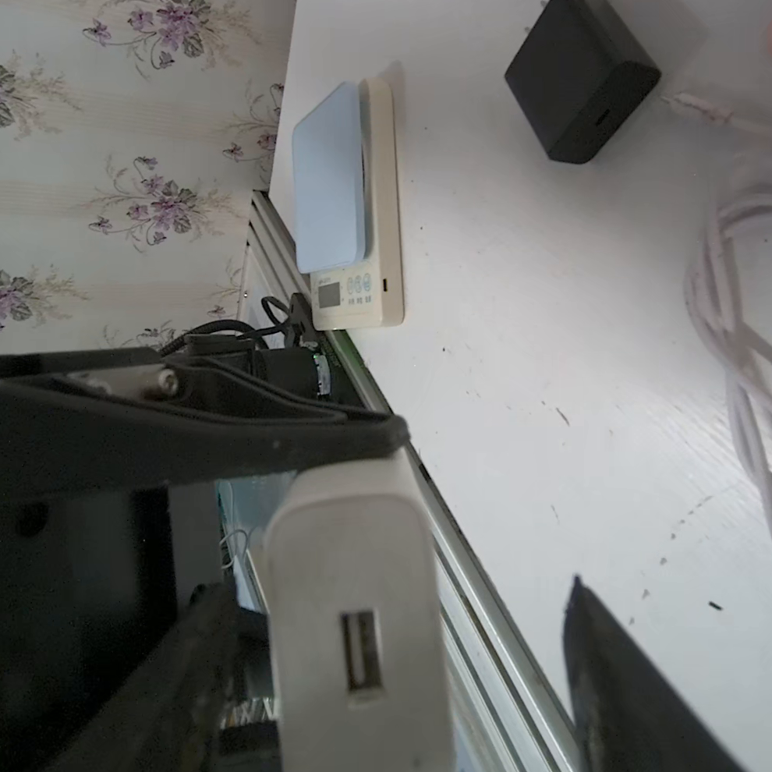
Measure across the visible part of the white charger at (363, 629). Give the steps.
Real span ≈ 2.7 cm
Opposite edges: (269, 644), (442, 617)
Span in the image = sqrt((442 - 269)^2 + (644 - 617)^2) = 175 px
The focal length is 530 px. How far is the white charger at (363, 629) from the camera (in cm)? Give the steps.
Distance from the camera = focal length * real span / span in the image = 530 * 2.7 / 175 = 8.2 cm
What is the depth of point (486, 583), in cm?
32.7
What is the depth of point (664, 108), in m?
0.209
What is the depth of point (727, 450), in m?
0.194
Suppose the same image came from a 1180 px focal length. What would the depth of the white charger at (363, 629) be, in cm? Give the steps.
Distance from the camera = focal length * real span / span in the image = 1180 * 2.7 / 175 = 18.2 cm
